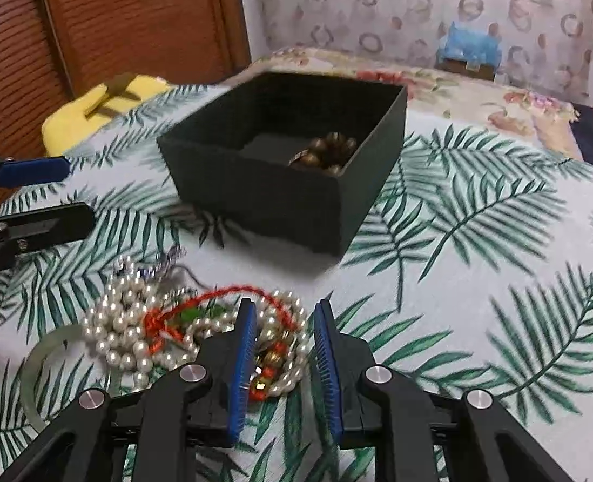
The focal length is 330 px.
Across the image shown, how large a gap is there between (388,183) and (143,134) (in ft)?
0.915

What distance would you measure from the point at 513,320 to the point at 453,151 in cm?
15.6

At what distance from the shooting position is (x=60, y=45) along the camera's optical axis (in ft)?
2.010

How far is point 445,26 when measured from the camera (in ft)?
5.000

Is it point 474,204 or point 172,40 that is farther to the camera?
point 172,40

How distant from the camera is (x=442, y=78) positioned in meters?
1.096

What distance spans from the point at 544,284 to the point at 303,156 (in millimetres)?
178

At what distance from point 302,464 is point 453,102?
114.0 centimetres

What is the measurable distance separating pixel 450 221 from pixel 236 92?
18.6cm

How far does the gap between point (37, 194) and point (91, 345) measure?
241mm

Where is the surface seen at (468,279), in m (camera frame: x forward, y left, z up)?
(0.164, -0.094, -0.021)

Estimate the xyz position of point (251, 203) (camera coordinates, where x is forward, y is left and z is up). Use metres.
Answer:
(0.188, 0.026, 0.021)

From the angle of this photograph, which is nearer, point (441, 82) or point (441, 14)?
point (441, 82)

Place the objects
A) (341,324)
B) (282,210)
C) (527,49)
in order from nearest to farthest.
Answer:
1. (341,324)
2. (282,210)
3. (527,49)

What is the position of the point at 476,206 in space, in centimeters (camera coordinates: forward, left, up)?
(20.1, -12.2, 2.2)

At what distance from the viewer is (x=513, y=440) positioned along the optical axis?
0.173 ft

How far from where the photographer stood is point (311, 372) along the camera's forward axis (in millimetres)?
141

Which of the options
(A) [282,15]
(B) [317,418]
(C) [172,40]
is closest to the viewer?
(B) [317,418]

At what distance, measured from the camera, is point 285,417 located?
5.02 inches

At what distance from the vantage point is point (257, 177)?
0.169 m

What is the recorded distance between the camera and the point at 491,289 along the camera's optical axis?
15.7 centimetres

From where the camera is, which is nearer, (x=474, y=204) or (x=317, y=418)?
(x=317, y=418)

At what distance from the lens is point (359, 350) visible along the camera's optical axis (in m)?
0.093
